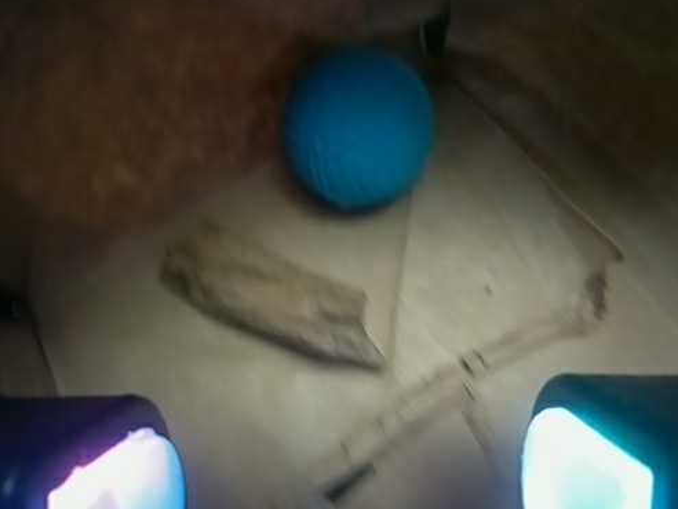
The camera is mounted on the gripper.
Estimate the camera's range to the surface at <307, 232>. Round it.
About 0.13 m

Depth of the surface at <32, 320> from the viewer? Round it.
About 0.13 m

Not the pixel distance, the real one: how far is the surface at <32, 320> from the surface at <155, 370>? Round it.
About 0.04 m

